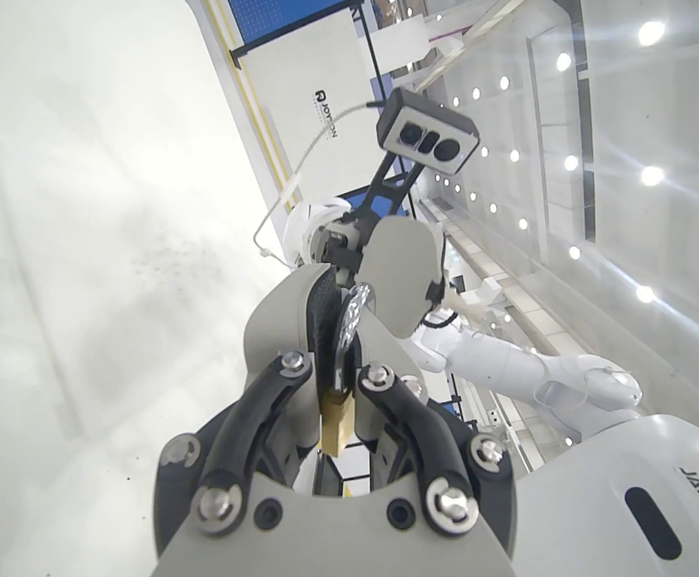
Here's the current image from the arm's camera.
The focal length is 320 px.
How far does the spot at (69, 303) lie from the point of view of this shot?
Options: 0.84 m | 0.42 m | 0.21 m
0.21 m
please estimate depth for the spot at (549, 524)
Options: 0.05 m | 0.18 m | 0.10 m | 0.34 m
0.34 m
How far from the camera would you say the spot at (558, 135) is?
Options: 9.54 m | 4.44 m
4.44 m
